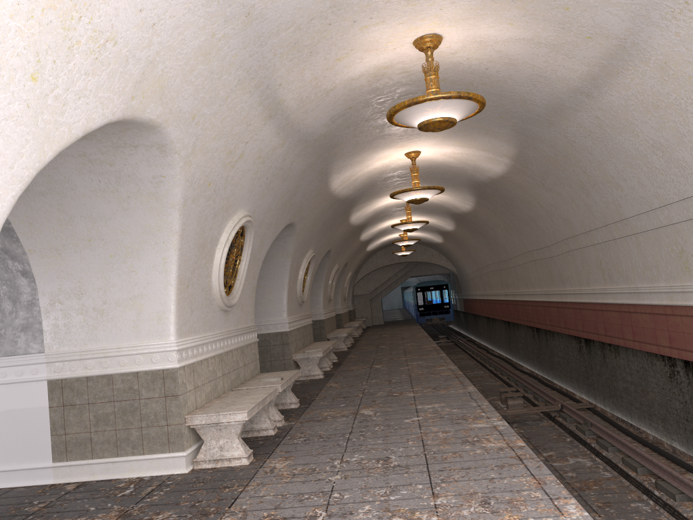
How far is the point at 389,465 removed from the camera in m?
5.14

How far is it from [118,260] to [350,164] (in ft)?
17.5

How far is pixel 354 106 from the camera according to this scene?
755 cm

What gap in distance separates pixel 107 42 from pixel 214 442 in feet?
12.4

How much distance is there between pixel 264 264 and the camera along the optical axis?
11488mm

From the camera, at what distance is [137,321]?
5.72 metres

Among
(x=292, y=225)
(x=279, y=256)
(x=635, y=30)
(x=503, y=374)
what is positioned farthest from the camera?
(x=503, y=374)

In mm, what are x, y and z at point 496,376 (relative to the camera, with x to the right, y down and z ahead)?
(4238, 3300, 16967)

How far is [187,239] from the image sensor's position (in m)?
5.81

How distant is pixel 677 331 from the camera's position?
754 cm

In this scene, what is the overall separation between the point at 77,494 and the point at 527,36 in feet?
19.6

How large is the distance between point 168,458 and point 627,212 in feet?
21.5

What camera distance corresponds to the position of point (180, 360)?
18.8ft

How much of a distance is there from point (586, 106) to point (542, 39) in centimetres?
137

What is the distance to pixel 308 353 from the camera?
11.6 metres

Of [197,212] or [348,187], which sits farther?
[348,187]

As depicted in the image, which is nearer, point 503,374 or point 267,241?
point 267,241

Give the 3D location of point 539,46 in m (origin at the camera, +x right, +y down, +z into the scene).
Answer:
(1.96, -2.17, 6.10)

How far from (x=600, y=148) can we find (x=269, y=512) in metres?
5.99

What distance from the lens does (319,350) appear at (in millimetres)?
12086

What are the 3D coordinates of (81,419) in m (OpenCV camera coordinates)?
(-2.52, 1.51, 5.70)

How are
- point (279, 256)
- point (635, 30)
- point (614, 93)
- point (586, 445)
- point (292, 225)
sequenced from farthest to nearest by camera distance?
point (279, 256) → point (292, 225) → point (586, 445) → point (614, 93) → point (635, 30)

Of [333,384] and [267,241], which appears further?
[333,384]
